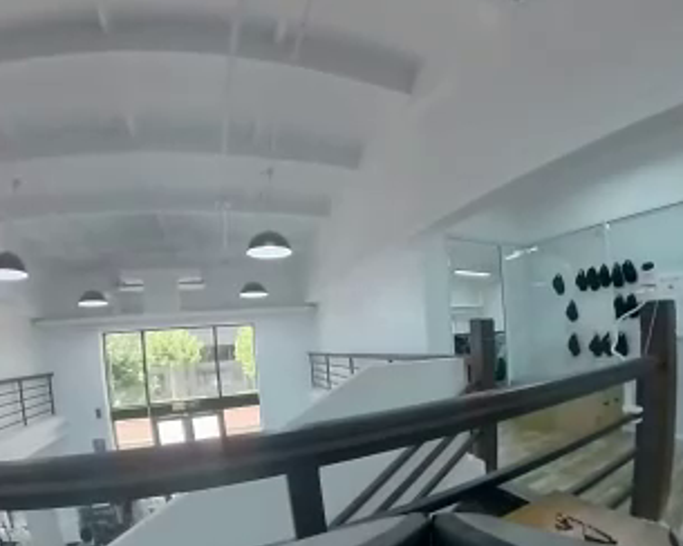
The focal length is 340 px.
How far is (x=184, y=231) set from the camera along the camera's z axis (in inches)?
235.02

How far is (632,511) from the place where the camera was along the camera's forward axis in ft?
2.96

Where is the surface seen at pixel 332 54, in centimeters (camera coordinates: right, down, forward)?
(-15.8, -207.6, 313.8)

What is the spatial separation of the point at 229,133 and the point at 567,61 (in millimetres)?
3689

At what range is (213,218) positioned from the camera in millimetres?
6315

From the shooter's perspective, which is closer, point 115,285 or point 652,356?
point 652,356

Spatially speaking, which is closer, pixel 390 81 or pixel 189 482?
pixel 189 482

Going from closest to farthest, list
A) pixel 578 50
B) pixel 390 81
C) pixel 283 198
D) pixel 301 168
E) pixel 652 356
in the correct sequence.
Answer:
pixel 652 356, pixel 578 50, pixel 390 81, pixel 301 168, pixel 283 198

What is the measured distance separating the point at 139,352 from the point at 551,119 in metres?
6.76

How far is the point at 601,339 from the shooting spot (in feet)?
10.02

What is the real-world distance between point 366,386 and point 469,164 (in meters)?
1.92

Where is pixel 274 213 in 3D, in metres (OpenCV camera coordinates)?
(-1.082, -0.960, 5.674)

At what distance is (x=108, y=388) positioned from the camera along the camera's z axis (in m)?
5.61

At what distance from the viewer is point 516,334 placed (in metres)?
3.93

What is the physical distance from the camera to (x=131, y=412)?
562.8cm

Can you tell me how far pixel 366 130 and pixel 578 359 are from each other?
3.91 meters

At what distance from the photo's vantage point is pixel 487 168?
2.44 meters

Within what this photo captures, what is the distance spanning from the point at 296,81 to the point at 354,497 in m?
3.82

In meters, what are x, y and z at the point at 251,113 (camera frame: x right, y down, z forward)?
(-1.050, -1.828, 3.921)

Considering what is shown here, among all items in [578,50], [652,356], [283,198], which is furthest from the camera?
[283,198]

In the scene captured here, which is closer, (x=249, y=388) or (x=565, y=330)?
(x=565, y=330)

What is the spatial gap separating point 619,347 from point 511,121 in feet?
8.75

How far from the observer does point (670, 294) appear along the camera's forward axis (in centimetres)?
235.0
